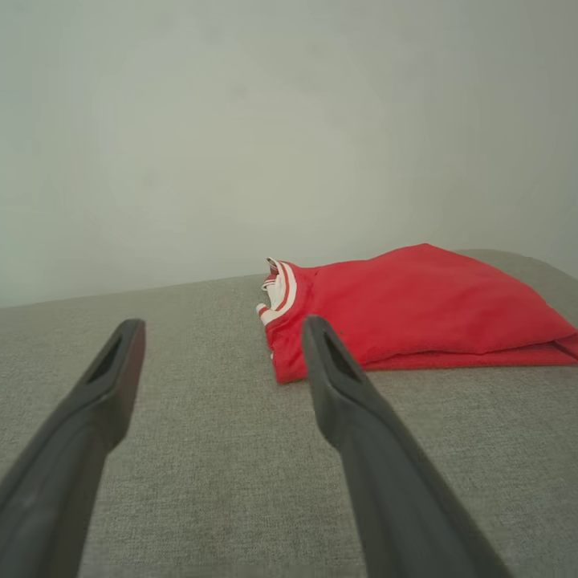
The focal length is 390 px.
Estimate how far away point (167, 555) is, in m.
0.179
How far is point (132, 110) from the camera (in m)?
0.501
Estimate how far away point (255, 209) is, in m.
0.553
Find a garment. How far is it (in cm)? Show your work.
Location: (425, 310)
Edges: (261, 319), (543, 301)
Apparent size = √((543 − 261)² + (319 − 301)²) = 283 px
Physical size ≈ 19.9 cm
Distance from the camera = focal length × physical size ÷ apparent size = 390 × 19.9 ÷ 283 = 27.4 cm
